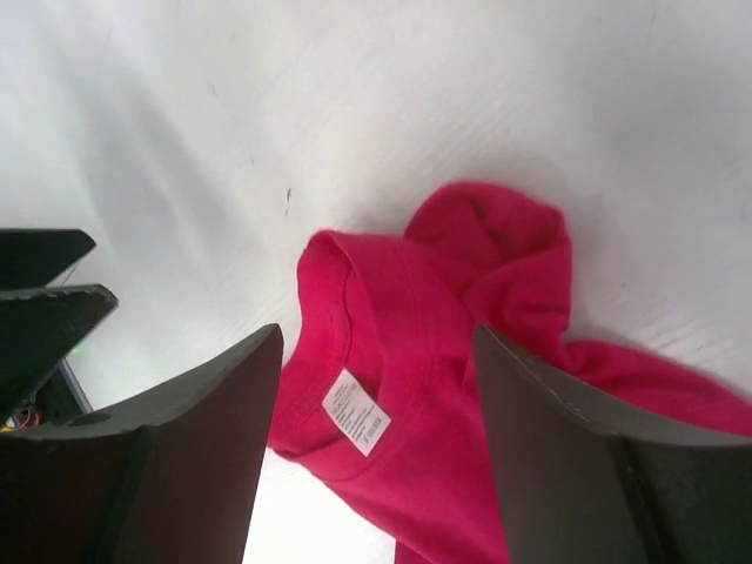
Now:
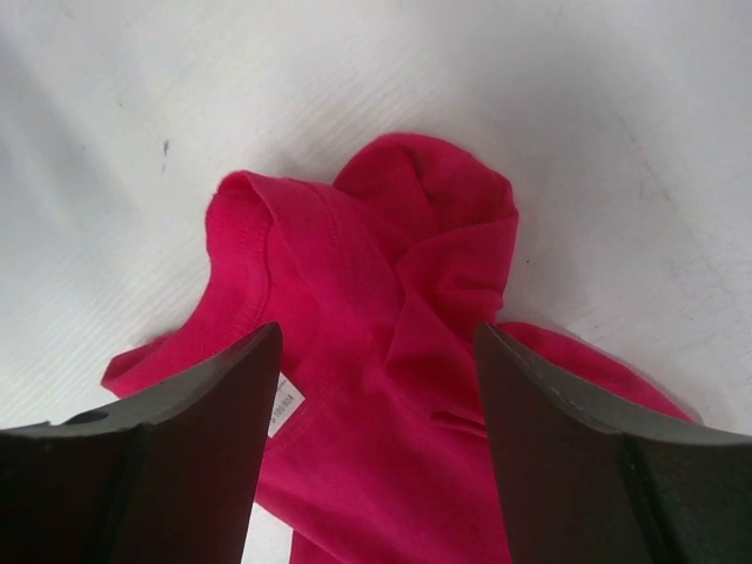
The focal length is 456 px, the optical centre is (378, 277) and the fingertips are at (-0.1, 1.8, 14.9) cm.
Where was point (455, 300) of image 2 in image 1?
[522, 324]
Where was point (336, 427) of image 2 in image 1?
[424, 446]
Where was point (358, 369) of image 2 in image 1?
[436, 393]
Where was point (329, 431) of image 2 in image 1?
[419, 450]
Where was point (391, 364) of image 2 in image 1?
[468, 387]
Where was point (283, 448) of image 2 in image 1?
[380, 467]
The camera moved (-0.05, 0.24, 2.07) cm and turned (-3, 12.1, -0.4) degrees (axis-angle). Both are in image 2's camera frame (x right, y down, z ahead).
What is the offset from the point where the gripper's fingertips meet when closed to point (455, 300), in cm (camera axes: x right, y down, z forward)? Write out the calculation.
Same point in image 1: (522, 324)
Lens distortion: too large to triangulate
Depth: about 18.9 cm
Right of the camera = (x - centre x) * depth / focal length = (455 - 378) * 18.9 / 456 = 3.2 cm
Down from the camera = (y - centre y) * depth / focal length = (300 - 277) * 18.9 / 456 = 1.0 cm
Offset = (right, down, depth) - fingertips = (3.2, 1.0, 18.9) - (-0.1, 1.8, 14.9) = (3.3, -0.8, 4.0) cm
Would the fingertips close on that exact spot? no
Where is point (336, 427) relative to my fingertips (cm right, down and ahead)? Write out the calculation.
Same point in image 1: (424, 446)
Lens distortion: too large to triangulate
Depth: about 20.5 cm
Right of the camera = (x - centre x) * depth / focal length = (336 - 378) * 20.5 / 456 = -1.9 cm
Down from the camera = (y - centre y) * depth / focal length = (427 - 277) * 20.5 / 456 = 6.7 cm
Offset = (right, down, depth) - fingertips = (-1.9, 6.7, 20.5) - (-0.1, 1.8, 14.9) = (-1.8, 4.9, 5.6) cm
Would the fingertips close on that exact spot? no
